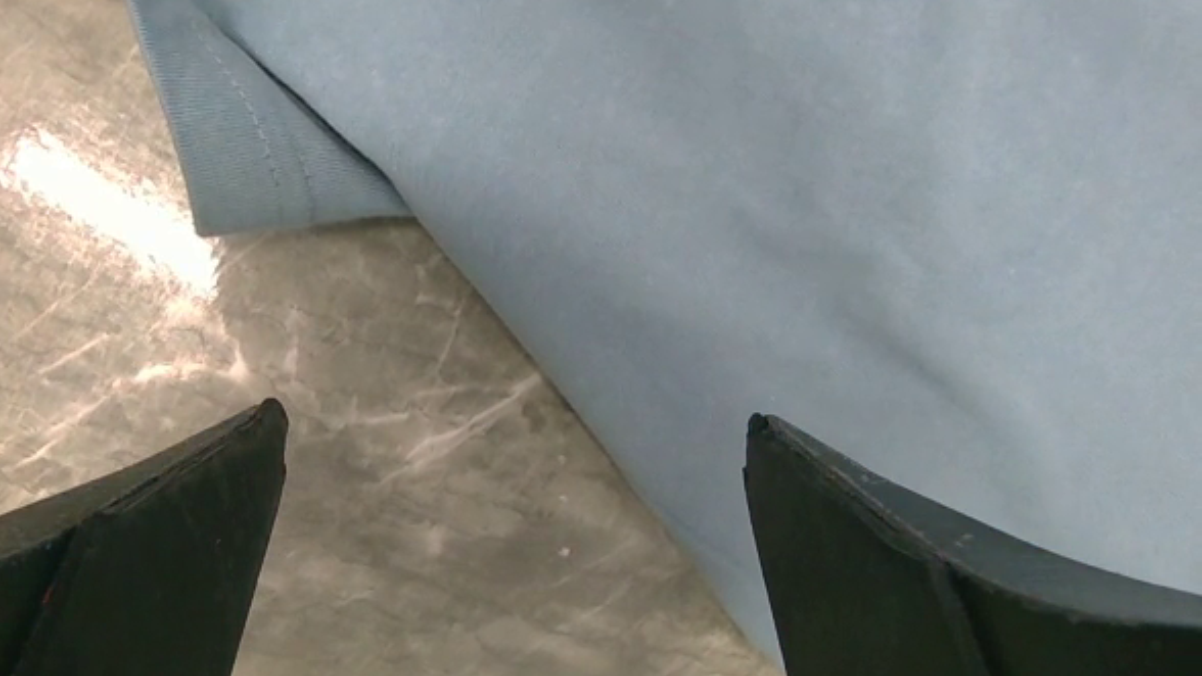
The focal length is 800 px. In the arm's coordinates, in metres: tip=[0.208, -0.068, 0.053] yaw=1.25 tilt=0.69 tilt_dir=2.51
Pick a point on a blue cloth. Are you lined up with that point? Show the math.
Blue cloth: pixel (808, 133)
Going straight down, the gripper lands at: (476, 364)
Error right in the image ≈ 0.081 m
Error up in the image ≈ 0.055 m
Image right, in the arm's axes = (cos(yaw), sin(yaw)) = (cos(1.25), sin(1.25)) = (0.315, 0.949)
Image up, in the arm's axes = (-sin(yaw), cos(yaw)) = (-0.949, 0.315)
Move = error right × image right + error up × image up = 0.081 × (0.315, 0.949) + 0.055 × (-0.949, 0.315) = (-0.027, 0.094) m
Target = tip + move = (0.208, -0.068) + (-0.027, 0.094) = (0.181, 0.026) m
Distance to move = √((-0.027)² + 0.094²) = 0.098 m
Lined up (within 0.02 m)? 0.098 ≥ 0.02, so no
